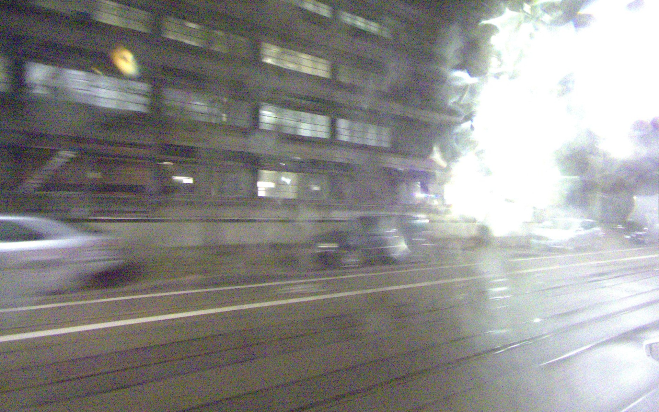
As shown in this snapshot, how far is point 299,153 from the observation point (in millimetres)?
23435

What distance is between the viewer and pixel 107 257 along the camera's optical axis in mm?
6649

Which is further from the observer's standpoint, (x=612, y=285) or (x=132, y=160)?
(x=132, y=160)

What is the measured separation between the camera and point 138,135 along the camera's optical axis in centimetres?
1884

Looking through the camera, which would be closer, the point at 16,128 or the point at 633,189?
the point at 16,128

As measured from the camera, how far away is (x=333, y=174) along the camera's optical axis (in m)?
24.8

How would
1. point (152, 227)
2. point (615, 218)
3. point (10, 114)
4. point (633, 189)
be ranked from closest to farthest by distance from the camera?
point (152, 227) < point (10, 114) < point (615, 218) < point (633, 189)

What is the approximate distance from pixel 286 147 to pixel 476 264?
1580 centimetres

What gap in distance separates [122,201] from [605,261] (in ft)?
72.1

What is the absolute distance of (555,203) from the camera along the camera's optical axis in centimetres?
3565

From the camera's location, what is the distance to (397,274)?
8.70 m

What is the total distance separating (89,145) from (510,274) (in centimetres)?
1842

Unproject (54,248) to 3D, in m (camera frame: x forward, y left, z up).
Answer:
(6.19, 5.08, -0.70)

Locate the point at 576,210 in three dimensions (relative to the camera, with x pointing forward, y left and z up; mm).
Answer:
(30861, -22275, -193)

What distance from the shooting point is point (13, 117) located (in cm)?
1609

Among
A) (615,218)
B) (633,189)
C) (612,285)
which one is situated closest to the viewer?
(612,285)

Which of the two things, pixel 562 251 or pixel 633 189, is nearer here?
pixel 562 251

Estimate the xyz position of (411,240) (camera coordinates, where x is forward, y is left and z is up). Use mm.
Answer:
(10682, -2524, -983)

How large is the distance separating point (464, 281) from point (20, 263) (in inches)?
345

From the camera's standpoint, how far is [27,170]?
16543 millimetres

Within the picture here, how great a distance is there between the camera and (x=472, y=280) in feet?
25.7

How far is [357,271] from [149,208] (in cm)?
1342

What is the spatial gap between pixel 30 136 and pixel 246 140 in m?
10.4
